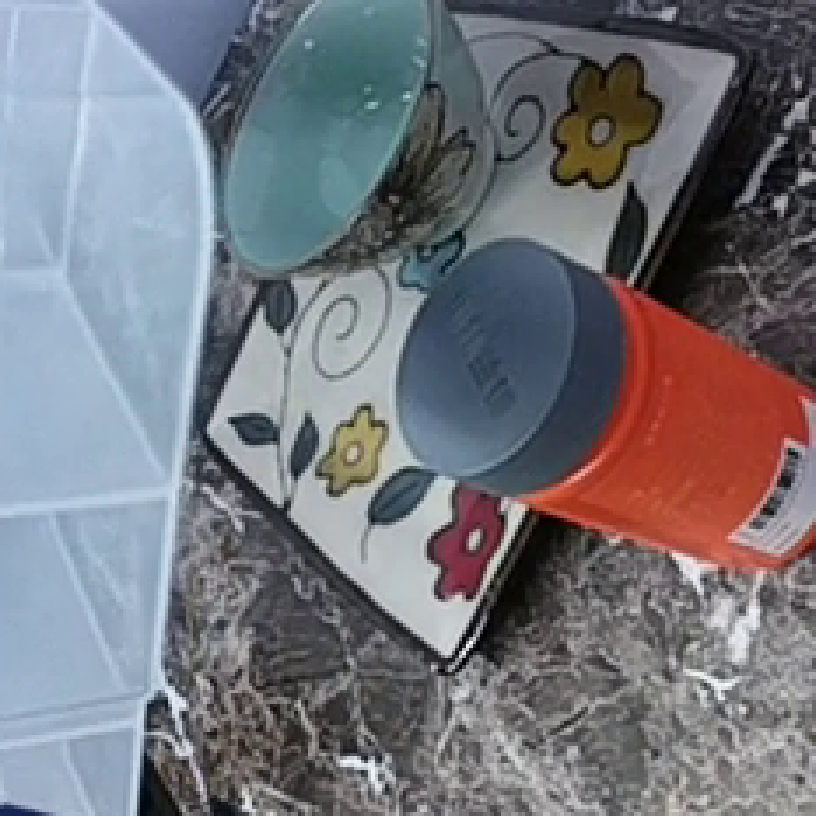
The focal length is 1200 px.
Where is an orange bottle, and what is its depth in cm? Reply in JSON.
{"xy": [565, 393], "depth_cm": 22.3}
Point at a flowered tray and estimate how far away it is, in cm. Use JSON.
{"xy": [611, 113], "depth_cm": 38.8}
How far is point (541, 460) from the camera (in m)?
0.23
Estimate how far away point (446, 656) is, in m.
0.34
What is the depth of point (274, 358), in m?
0.49
